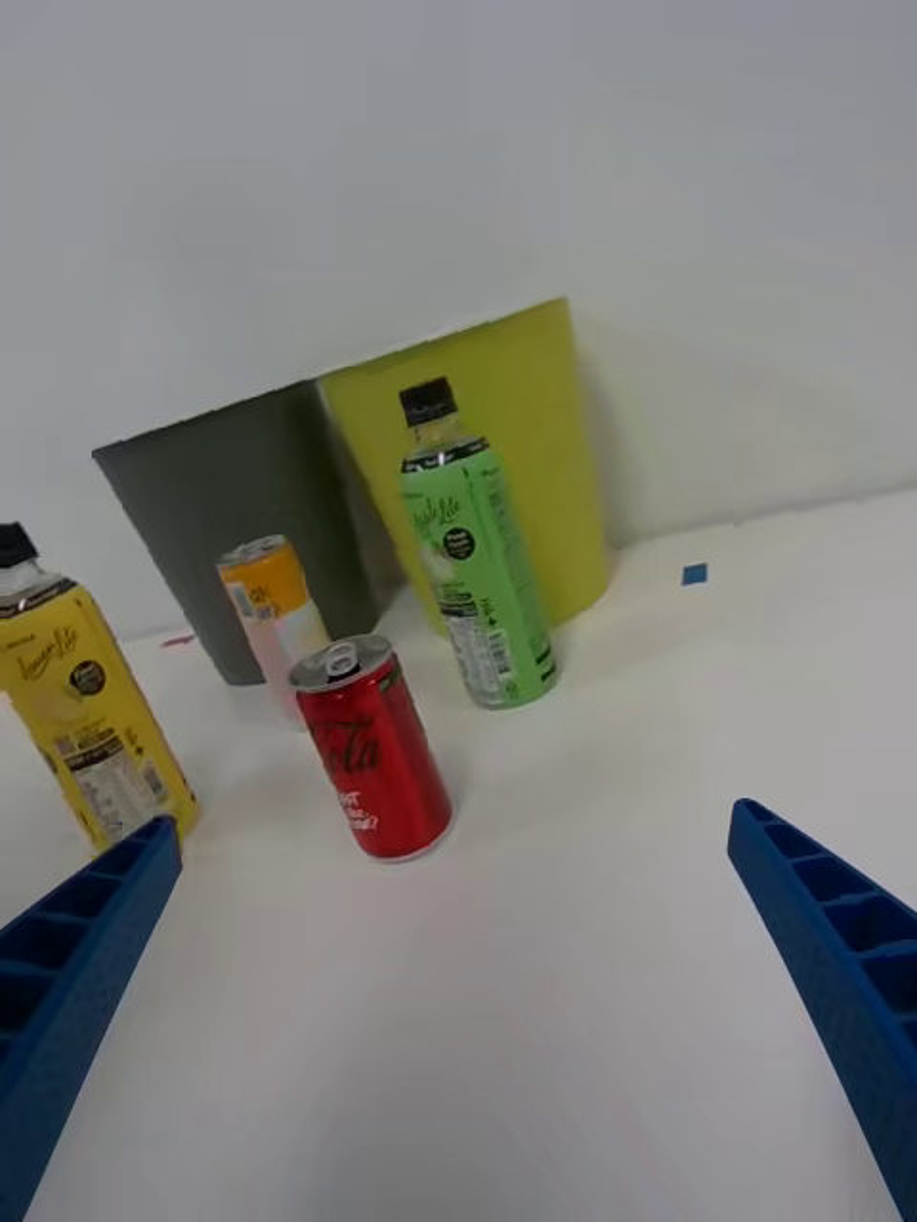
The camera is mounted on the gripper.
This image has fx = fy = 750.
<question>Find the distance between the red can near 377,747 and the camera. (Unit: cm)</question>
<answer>34.8 centimetres</answer>
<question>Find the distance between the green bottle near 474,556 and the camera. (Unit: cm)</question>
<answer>44.5 centimetres</answer>
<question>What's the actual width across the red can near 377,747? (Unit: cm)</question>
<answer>5.0 centimetres</answer>
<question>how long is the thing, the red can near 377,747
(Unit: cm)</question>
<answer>11.3 centimetres</answer>
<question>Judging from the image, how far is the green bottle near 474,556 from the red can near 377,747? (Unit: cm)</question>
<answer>14.5 centimetres</answer>
